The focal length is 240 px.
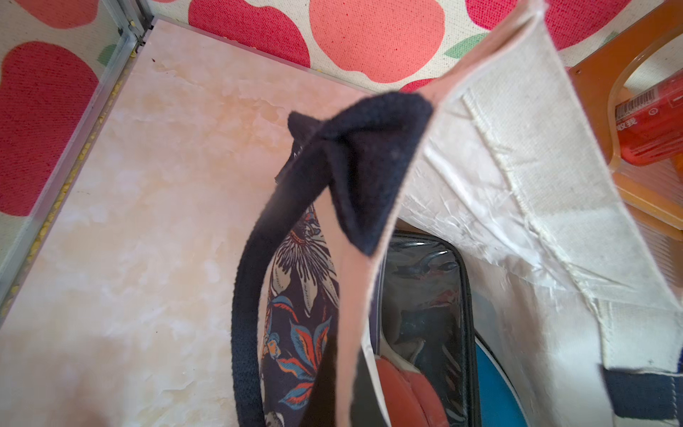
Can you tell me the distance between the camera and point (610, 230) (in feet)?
0.38

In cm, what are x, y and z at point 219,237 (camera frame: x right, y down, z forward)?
(-13.5, 3.0, 27.5)

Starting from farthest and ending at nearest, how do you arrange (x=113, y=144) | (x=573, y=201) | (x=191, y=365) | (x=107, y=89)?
(x=107, y=89)
(x=113, y=144)
(x=191, y=365)
(x=573, y=201)

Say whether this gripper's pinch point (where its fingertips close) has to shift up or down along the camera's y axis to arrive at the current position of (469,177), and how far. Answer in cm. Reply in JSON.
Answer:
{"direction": "up", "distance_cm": 6.5}

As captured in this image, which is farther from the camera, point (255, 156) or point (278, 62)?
point (278, 62)

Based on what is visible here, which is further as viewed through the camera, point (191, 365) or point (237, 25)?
point (237, 25)

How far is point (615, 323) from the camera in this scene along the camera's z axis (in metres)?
0.15

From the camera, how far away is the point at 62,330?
8.64 inches

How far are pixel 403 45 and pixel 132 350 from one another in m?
0.47

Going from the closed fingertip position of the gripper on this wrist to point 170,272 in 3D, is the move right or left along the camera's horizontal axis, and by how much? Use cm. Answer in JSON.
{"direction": "left", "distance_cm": 17.7}

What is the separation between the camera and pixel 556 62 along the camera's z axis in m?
0.08

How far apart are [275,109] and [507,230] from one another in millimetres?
307

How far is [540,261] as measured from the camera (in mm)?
149

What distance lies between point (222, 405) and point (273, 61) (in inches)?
16.01

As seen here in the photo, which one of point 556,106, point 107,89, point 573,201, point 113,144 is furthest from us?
point 107,89

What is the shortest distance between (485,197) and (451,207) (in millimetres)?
24

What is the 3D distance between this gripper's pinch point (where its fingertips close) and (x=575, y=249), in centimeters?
13.6

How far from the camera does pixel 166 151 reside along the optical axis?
0.28 metres

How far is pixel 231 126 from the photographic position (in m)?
0.31

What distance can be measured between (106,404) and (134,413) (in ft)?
0.08

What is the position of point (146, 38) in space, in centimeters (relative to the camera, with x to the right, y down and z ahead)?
(-26.2, -21.9, 32.8)

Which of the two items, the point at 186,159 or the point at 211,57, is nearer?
the point at 186,159

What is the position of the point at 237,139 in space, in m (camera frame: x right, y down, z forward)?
(-0.130, -0.085, 0.311)

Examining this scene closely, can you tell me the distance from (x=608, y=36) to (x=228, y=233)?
1.719 ft

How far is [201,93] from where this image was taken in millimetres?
315

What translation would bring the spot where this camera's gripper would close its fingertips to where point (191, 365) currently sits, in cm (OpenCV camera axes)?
(-14.5, 9.5, 14.2)

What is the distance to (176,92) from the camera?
30.7cm
